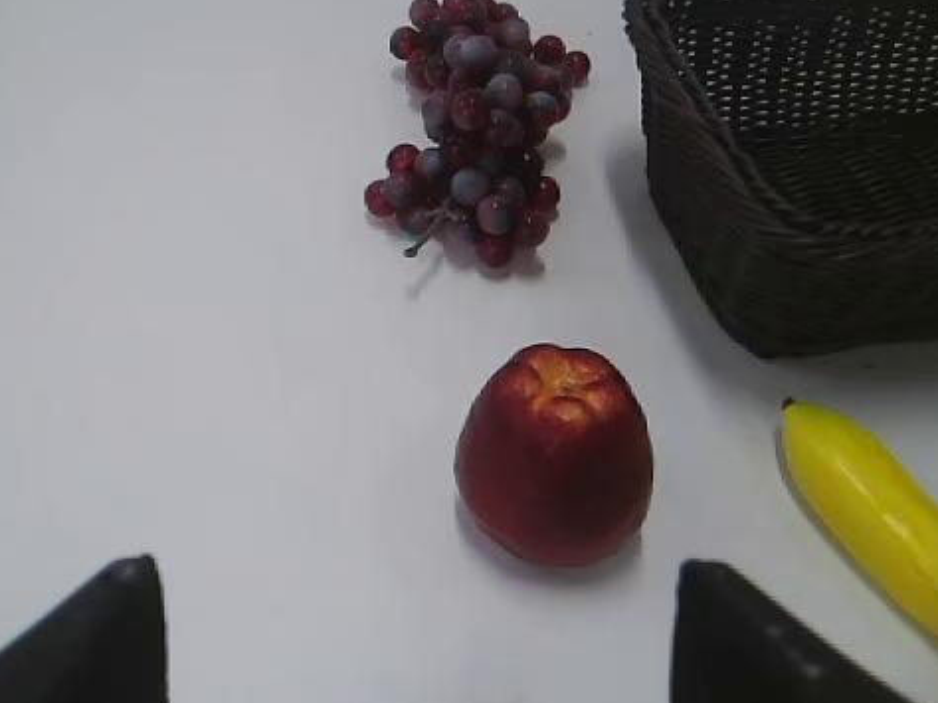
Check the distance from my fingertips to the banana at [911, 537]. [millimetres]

305 millimetres

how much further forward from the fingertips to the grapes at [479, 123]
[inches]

15 inches

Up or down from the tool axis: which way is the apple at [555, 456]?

down

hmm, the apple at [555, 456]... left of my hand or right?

right

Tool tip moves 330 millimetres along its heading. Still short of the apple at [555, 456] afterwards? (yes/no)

no

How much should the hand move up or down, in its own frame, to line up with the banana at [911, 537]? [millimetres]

111 millimetres down

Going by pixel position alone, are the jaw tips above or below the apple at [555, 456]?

below

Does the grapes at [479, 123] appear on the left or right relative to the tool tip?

right

